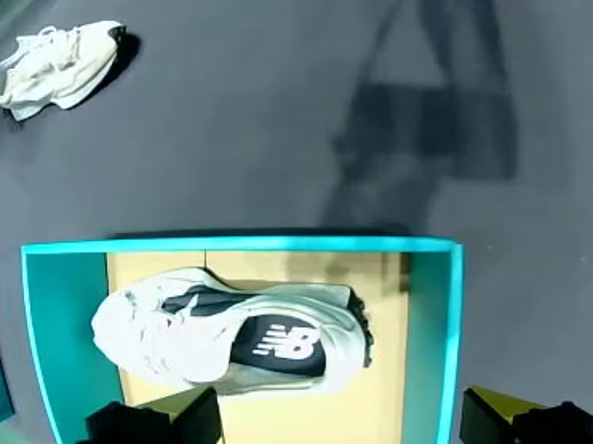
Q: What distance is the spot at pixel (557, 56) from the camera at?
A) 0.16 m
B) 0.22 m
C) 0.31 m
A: C) 0.31 m
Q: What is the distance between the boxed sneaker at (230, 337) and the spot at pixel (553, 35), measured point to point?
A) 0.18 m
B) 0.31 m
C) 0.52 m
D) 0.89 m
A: C) 0.52 m
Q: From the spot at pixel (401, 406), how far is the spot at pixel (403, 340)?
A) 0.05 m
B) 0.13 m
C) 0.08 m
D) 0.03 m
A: C) 0.08 m
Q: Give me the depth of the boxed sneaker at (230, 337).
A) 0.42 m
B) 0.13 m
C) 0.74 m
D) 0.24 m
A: D) 0.24 m
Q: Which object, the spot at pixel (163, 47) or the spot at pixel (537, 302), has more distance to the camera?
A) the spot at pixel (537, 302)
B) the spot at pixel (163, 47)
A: B) the spot at pixel (163, 47)
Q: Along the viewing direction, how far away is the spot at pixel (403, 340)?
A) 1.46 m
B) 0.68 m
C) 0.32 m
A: C) 0.32 m
